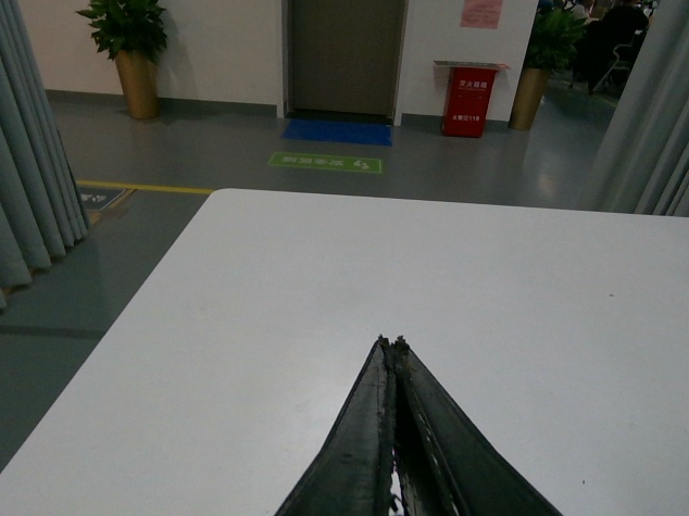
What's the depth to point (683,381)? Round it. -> approximately 39 cm
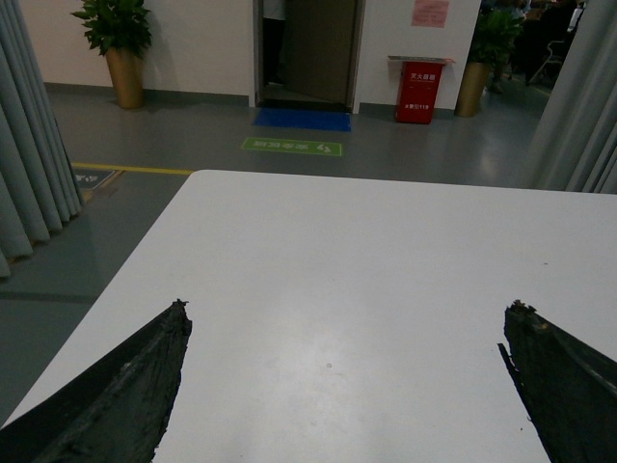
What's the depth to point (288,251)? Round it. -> approximately 51 cm
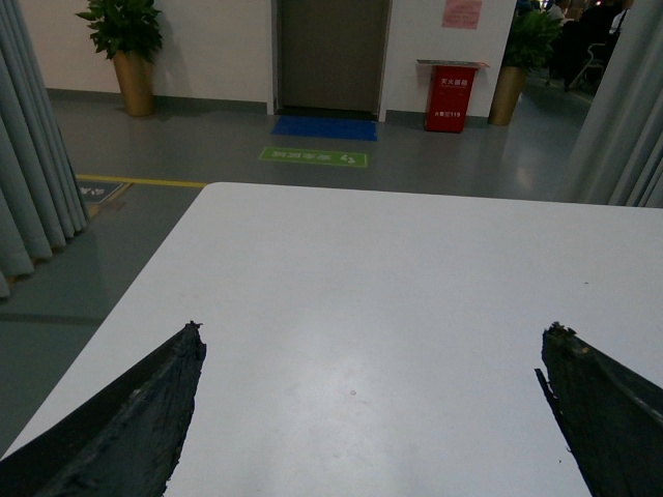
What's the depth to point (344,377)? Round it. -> approximately 36 cm
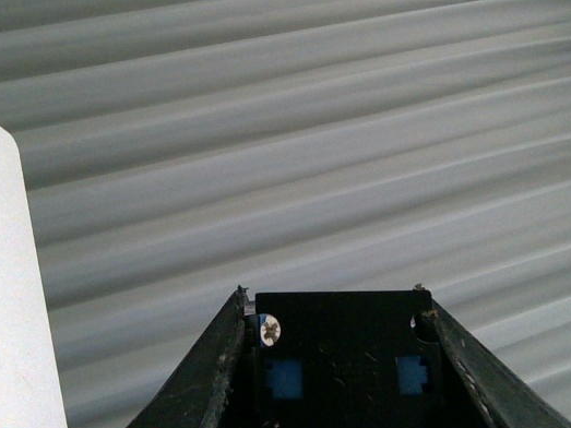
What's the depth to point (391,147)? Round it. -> approximately 106 cm
